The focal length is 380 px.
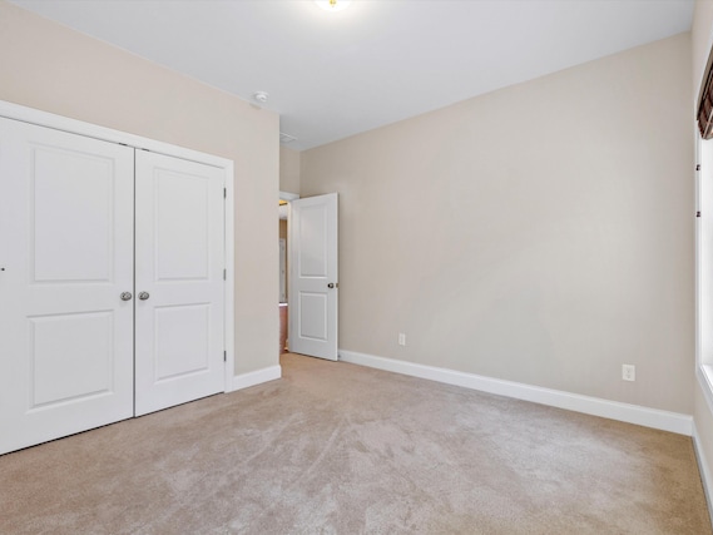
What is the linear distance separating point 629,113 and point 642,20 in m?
0.59

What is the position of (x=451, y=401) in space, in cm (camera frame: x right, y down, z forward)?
(80, 113, 325)

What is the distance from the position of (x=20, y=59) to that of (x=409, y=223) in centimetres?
332

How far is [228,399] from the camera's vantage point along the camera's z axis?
3.24 meters

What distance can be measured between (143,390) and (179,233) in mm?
1259

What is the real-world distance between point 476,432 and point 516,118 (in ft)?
8.57

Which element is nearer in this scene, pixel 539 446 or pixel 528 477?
pixel 528 477

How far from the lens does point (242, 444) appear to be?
2.39 metres

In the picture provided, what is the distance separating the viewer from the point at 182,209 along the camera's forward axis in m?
3.11

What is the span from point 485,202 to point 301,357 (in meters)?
2.86

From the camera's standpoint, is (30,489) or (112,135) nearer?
(30,489)

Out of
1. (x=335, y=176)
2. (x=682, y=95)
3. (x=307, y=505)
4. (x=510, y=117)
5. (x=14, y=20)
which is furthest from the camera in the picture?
(x=335, y=176)

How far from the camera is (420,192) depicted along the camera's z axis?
158 inches

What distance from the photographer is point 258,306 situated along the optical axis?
12.2 ft

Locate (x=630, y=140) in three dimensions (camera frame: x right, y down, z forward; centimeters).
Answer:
(199, -92, 286)

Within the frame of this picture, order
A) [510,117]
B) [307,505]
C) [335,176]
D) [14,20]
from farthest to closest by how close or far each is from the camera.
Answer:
[335,176] → [510,117] → [14,20] → [307,505]

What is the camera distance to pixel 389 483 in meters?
1.98

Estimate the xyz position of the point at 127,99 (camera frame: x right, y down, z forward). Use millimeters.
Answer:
(-1732, -1266, 2792)

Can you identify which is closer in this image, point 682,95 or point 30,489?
point 30,489

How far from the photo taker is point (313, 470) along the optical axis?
82.1 inches

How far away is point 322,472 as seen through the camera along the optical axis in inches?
81.2

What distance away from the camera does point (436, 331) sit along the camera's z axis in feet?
12.8

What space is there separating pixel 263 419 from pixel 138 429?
0.86 metres
